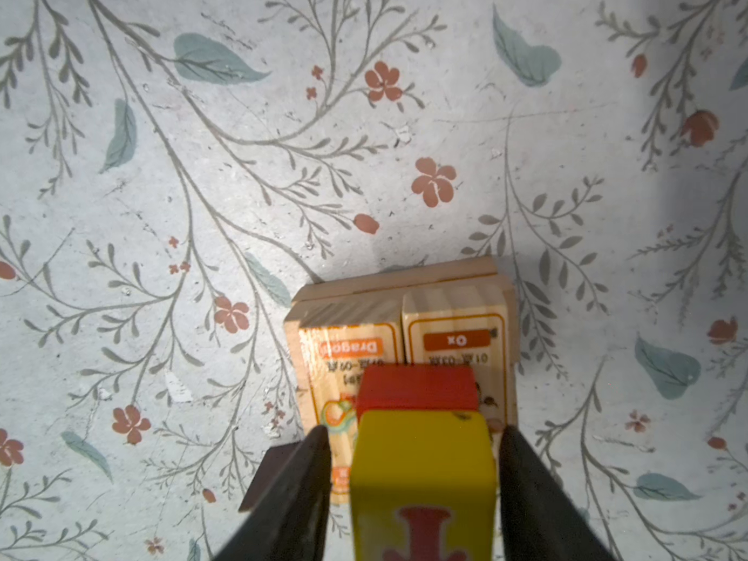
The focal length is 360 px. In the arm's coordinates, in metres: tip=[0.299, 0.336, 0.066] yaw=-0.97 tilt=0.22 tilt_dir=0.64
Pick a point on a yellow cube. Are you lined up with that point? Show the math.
Yellow cube: pixel (424, 461)
Going straight down, the gripper lands at: (411, 447)
Error right in the picture ≈ 0.002 m
Error up in the picture ≈ 0.013 m (as if seen from straight overhead; perspective puts the point's pixel below the landing spot)
Picture right, in the arm's axes = (cos(yaw), sin(yaw)) = (cos(-0.97), sin(-0.97)) = (0.565, -0.825)
Picture up, in the arm's axes = (-sin(yaw), cos(yaw)) = (0.825, 0.565)
Move = error right · picture right + error up · picture up = 0.002 · (0.565, -0.825) + 0.013 · (0.825, 0.565) = (0.012, 0.006) m
Goal = tip + move = (0.299, 0.336) + (0.012, 0.006) = (0.311, 0.342) m
Distance to move = √(0.012² + 0.006²) = 0.013 m
Lined up (within 0.02 m)? 0.013 < 0.02, so yes
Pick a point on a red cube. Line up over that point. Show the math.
Red cube: pixel (419, 388)
Going straight down, the gripper lands at: (411, 447)
Error right in the picture ≈ 0.002 m
Error up in the picture ≈ 0.015 m
Picture right, in the arm's axes = (cos(yaw), sin(yaw)) = (cos(-0.97), sin(-0.97)) = (0.565, -0.825)
Picture up, in the arm's axes = (-sin(yaw), cos(yaw)) = (0.825, 0.565)
Move = error right · picture right + error up · picture up = 0.002 · (0.565, -0.825) + 0.015 · (0.825, 0.565) = (0.014, 0.007) m
Goal = tip + move = (0.299, 0.336) + (0.014, 0.007) = (0.313, 0.343) m
Distance to move = √(0.014² + 0.007²) = 0.016 m
Lined up to begin with (within 0.02 m)? 0.016 < 0.02, so yes
